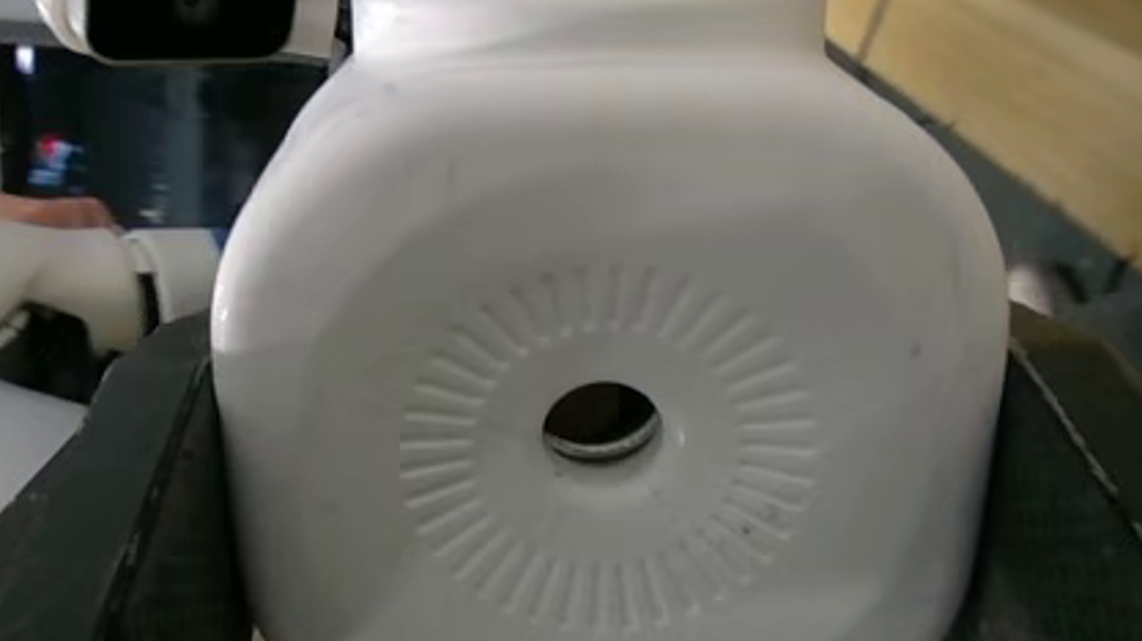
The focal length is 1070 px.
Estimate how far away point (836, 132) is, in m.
0.071
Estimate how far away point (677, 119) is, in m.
0.070
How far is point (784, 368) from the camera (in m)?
0.075
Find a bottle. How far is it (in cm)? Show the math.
Pixel: (612, 313)
Edges: (220, 275), (1003, 275)
Apparent size = 1003 - 220 = 783 px
Actual size: about 5.5 cm
Depth = focal length * actual size / apparent size = 1070 * 5.5 / 783 = 7.5 cm
